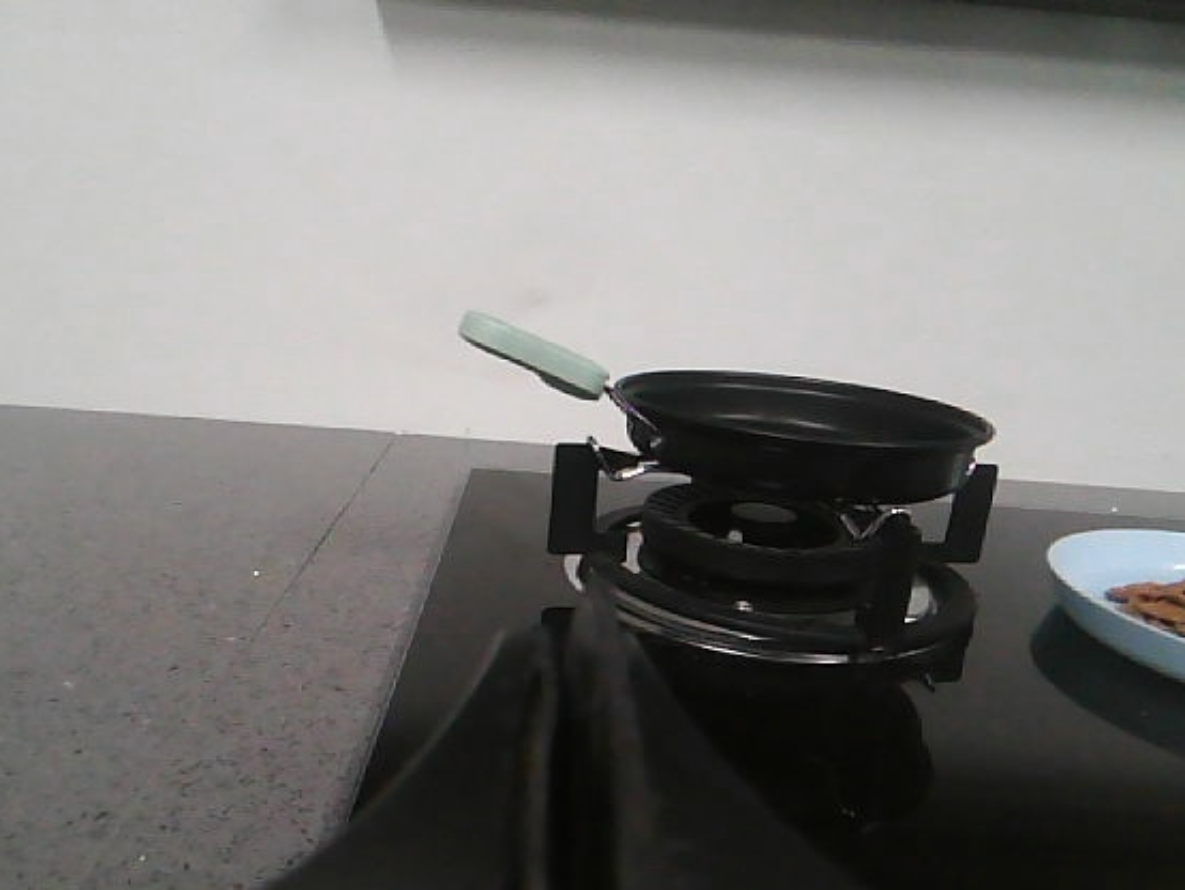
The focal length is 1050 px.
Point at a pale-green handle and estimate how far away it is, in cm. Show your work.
Pixel: (531, 354)
Opposite edges: (462, 319), (605, 391)
Span in pixels = √((605 − 462)² + (391 − 319)²) = 160 px
Actual span ≈ 6.2 cm
Distance from the camera = focal length × actual span / span in pixels = 1050 × 6.2 / 160 = 40.7 cm
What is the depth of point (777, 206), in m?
0.714
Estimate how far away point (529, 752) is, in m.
0.095
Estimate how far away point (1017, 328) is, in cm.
73.6
